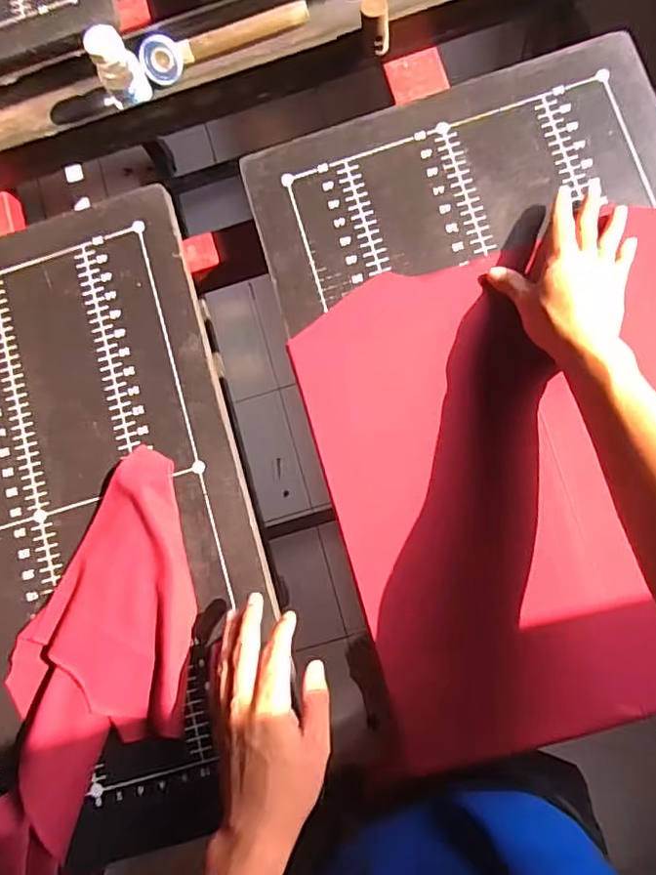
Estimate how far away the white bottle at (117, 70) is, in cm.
55.8
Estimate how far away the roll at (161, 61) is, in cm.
57.3
